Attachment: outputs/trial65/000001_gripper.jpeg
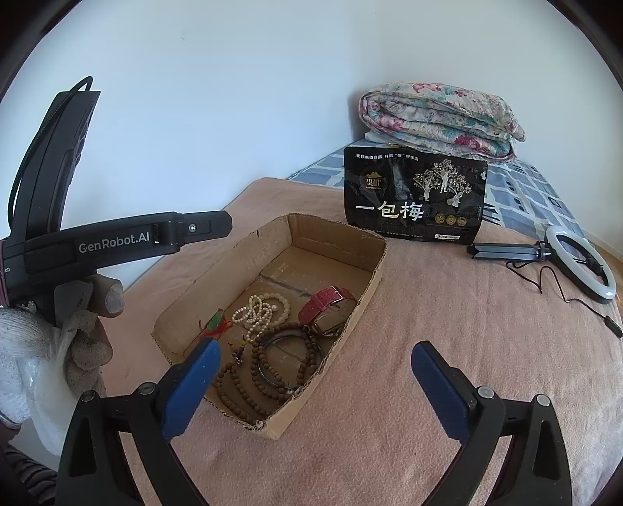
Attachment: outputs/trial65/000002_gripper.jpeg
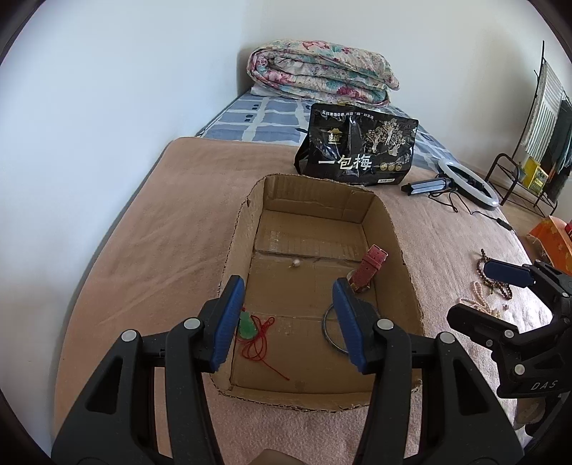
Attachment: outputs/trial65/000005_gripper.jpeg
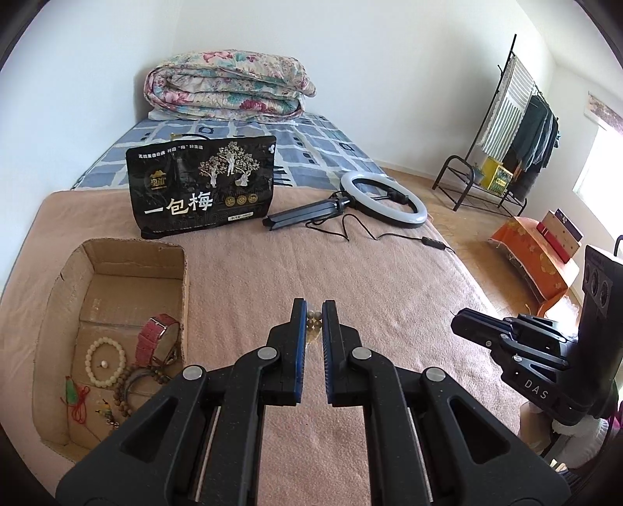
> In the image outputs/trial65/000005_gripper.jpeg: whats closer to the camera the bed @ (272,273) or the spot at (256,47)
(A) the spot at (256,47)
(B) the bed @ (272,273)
B
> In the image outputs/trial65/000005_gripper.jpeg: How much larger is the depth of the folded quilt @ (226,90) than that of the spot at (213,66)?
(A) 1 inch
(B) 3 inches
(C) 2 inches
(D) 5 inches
D
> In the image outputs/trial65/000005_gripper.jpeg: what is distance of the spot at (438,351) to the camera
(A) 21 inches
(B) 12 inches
B
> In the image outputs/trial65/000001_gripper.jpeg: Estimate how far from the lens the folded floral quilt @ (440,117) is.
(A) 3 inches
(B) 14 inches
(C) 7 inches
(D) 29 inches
D
